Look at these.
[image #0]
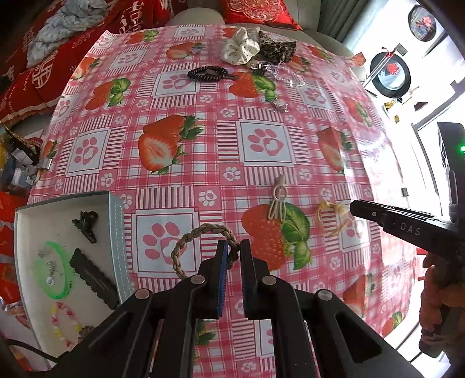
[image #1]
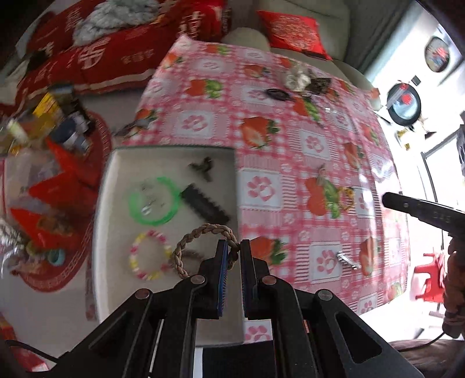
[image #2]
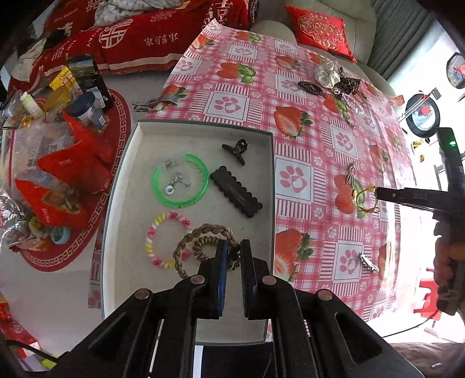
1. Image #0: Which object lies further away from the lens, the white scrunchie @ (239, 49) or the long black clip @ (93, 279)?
the white scrunchie
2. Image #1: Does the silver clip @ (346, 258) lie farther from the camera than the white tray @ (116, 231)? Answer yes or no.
yes
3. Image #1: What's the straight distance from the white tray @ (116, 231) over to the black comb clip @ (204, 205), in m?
approximately 0.147 m
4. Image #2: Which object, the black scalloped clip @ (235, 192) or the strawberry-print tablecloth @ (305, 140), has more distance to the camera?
the strawberry-print tablecloth
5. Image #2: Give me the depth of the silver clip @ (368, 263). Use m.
approximately 0.249 m
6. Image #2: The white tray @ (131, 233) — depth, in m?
approximately 0.210 m
